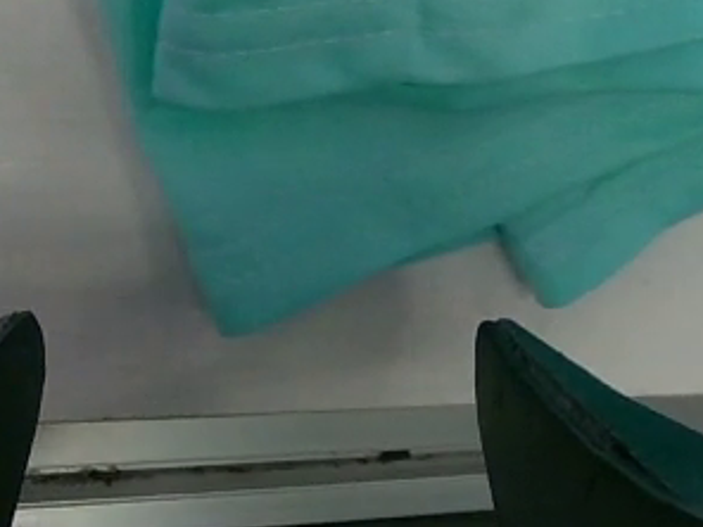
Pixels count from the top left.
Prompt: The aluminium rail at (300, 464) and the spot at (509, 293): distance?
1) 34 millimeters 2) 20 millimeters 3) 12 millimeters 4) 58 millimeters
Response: 4)

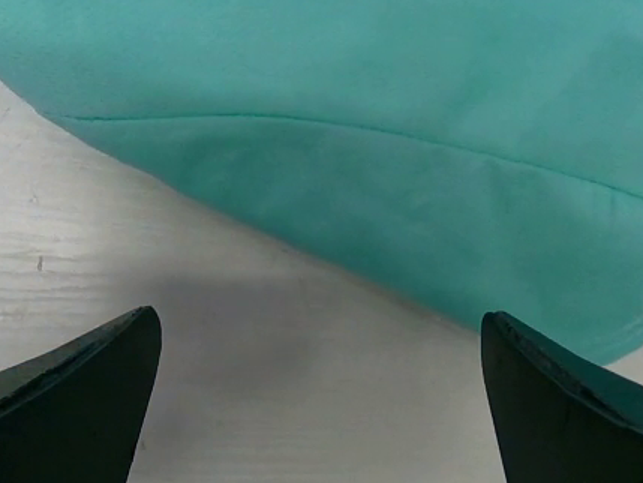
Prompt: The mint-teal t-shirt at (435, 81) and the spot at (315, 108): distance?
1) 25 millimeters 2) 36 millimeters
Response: 2)

